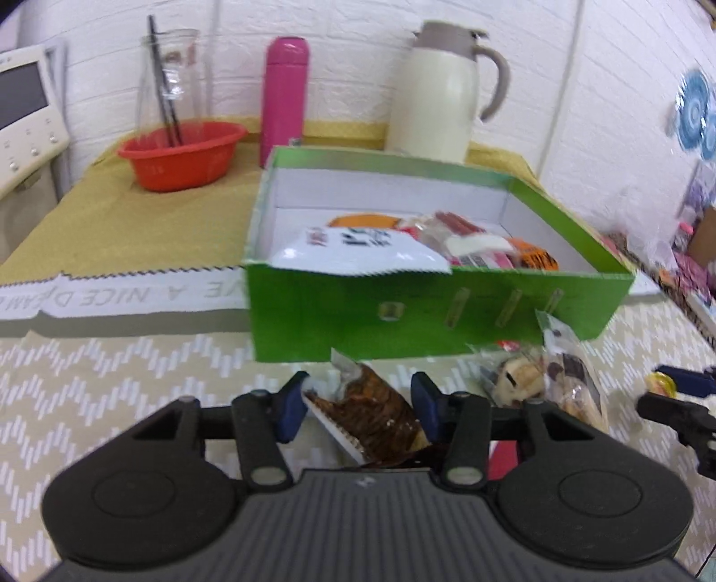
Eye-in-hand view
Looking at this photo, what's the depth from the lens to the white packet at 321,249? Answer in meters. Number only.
0.152
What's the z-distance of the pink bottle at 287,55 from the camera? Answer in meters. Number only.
0.350
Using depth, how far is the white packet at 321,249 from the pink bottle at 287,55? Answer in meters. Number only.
0.371
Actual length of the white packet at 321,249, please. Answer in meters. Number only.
0.075
